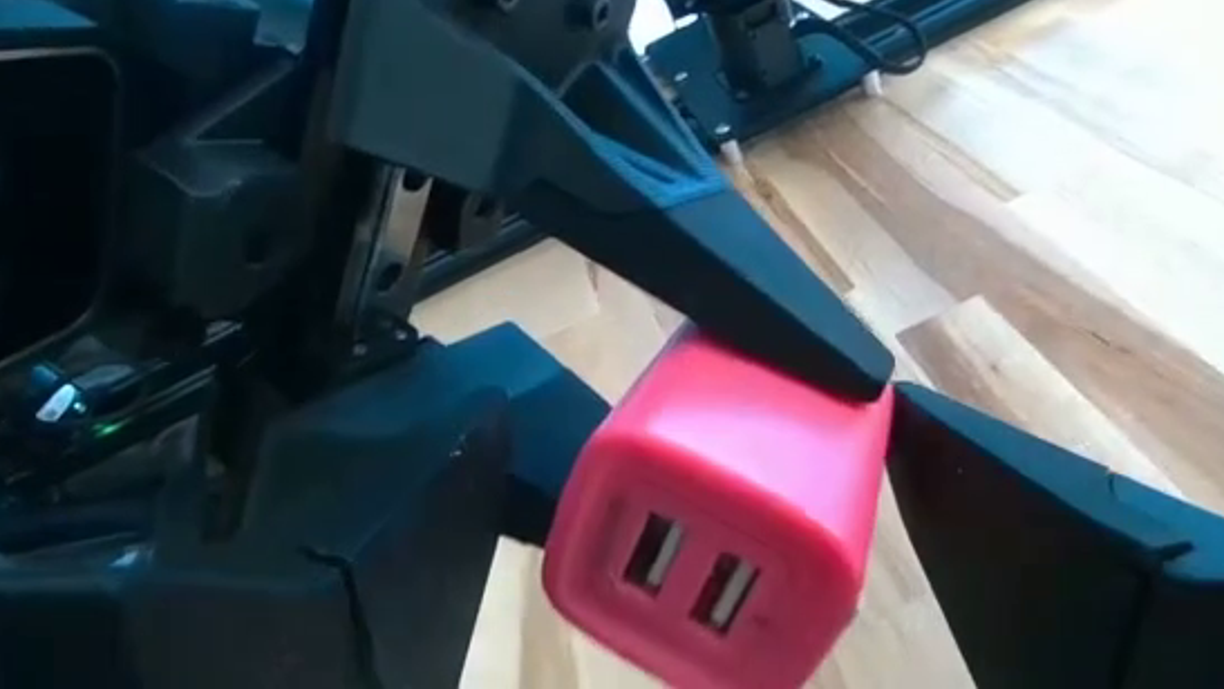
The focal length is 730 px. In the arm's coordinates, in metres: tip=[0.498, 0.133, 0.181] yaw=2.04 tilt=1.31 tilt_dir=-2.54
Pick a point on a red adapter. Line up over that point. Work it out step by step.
Red adapter: pixel (708, 542)
Going straight down, the gripper lands at: (712, 408)
Gap right in the picture ≈ 0.003 m
Gap up in the picture ≈ -0.030 m
Picture right, in the arm's axes = (cos(yaw), sin(yaw)) = (cos(2.04), sin(2.04)) = (-0.452, 0.892)
Picture up, in the arm's axes = (-sin(yaw), cos(yaw)) = (-0.892, -0.452)
Move = gap right × picture right + gap up × picture up = 0.003 × (-0.452, 0.892) + (-0.030) × (-0.892, -0.452) = (0.025, 0.016) m
Target = tip + move = (0.498, 0.133) + (0.025, 0.016) = (0.523, 0.149) m
Length of the move = √(0.025² + 0.016²) = 0.030 m
Lined up before the move (within 0.02 m)? 0.030 ≥ 0.02, so no
